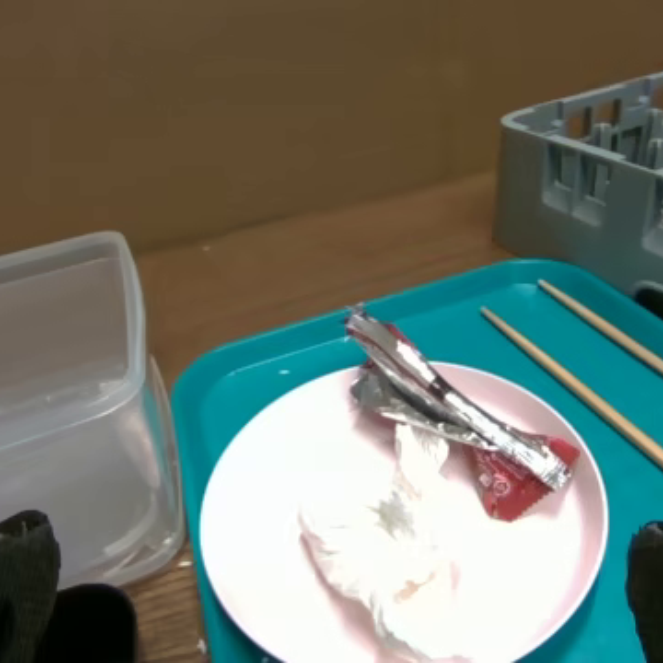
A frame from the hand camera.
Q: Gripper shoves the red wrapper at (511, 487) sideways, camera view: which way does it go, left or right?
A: Right.
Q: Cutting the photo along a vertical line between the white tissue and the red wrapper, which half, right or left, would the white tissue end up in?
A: Left.
